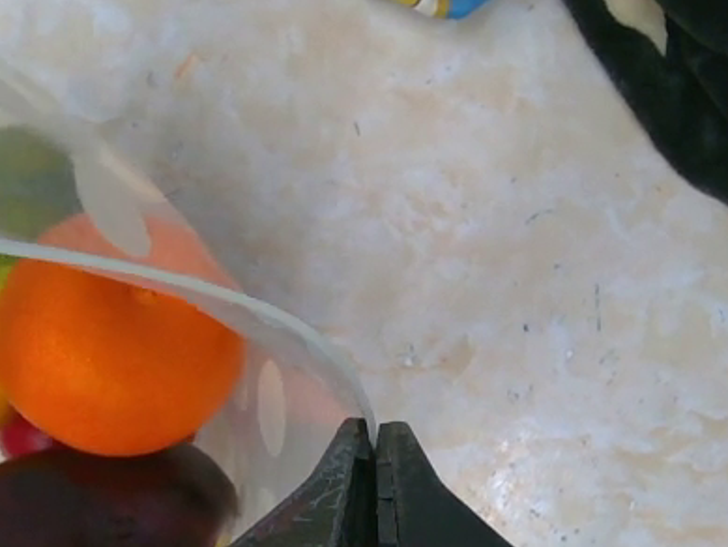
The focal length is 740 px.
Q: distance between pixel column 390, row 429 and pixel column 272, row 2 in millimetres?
Straight line: 306 mm.
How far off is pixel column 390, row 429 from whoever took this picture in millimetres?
Approximately 130 mm.
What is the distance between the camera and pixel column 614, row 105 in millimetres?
380 mm from the camera.
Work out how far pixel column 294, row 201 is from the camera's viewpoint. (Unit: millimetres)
It's roughly 374 mm from the lens.
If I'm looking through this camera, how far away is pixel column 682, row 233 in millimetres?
About 375 mm from the camera.
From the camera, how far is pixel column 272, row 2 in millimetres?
383 mm.
